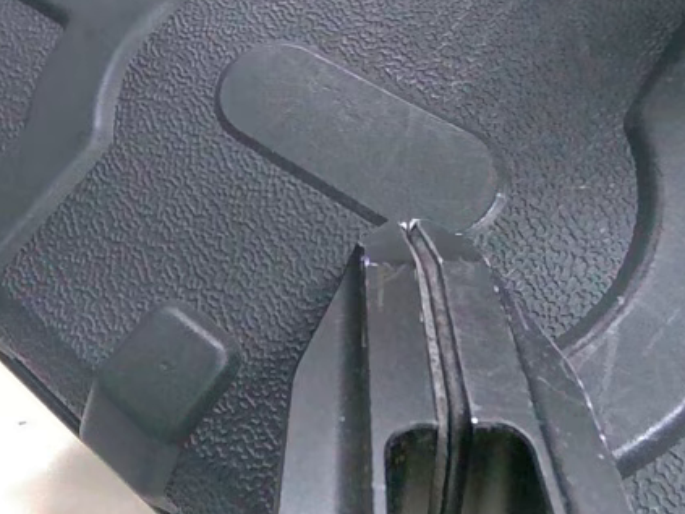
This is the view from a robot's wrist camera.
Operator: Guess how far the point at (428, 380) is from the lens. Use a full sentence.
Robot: The point at (428, 380) sits 6.4cm from the camera.
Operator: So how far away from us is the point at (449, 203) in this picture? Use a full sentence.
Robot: The estimated depth of the point at (449, 203) from the camera is 10.5cm.
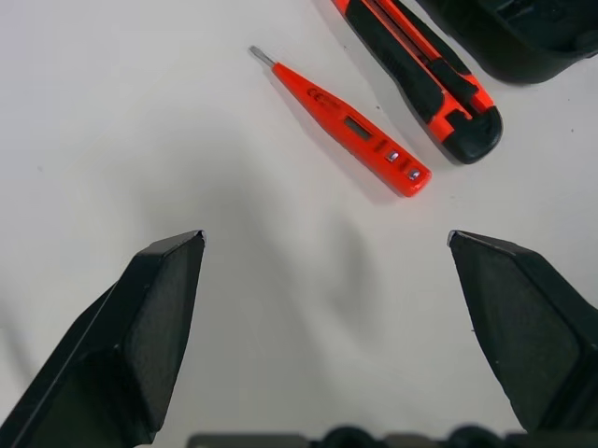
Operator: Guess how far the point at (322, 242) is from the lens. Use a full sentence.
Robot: The point at (322, 242) sits 17.3cm from the camera.
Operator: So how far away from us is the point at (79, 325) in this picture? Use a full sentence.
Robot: The estimated depth of the point at (79, 325) from the camera is 6.3cm.
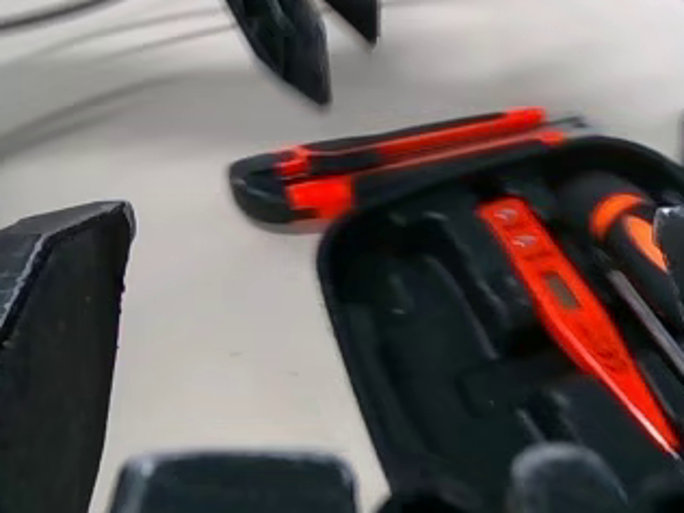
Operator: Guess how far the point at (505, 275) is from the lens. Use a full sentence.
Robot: The point at (505, 275) sits 28.3cm from the camera.
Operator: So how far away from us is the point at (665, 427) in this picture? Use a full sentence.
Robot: The estimated depth of the point at (665, 427) from the camera is 23.8cm.
